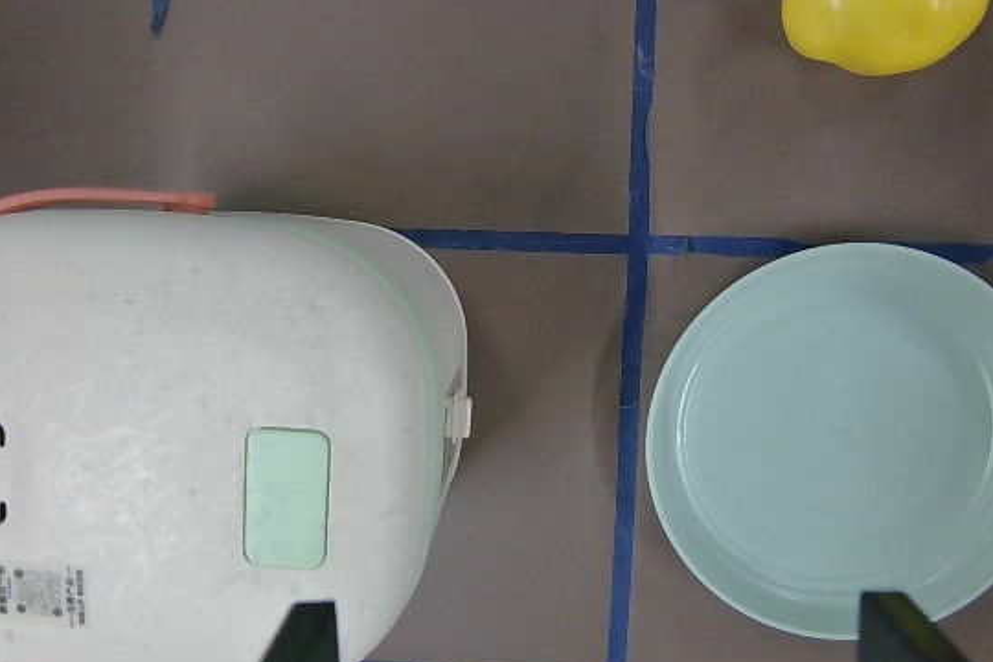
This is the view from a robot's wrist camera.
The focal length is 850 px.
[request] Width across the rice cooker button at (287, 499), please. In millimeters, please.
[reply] 27 mm
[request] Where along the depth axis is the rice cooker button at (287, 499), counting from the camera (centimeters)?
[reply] 26.7 cm
